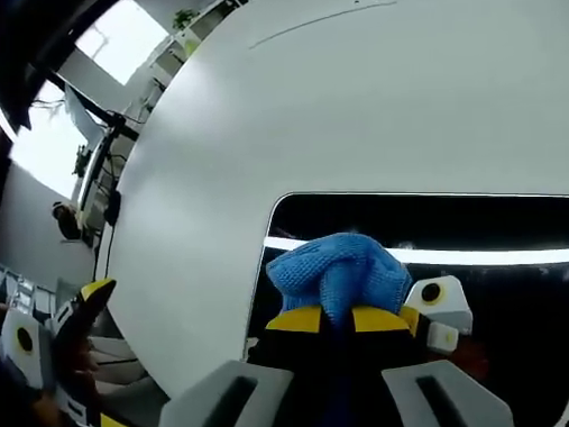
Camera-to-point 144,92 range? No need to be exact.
3.44 m
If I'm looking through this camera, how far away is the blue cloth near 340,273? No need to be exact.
0.10 m
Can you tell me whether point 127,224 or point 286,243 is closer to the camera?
point 286,243
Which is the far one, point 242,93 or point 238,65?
point 238,65
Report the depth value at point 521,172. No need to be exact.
0.09 m
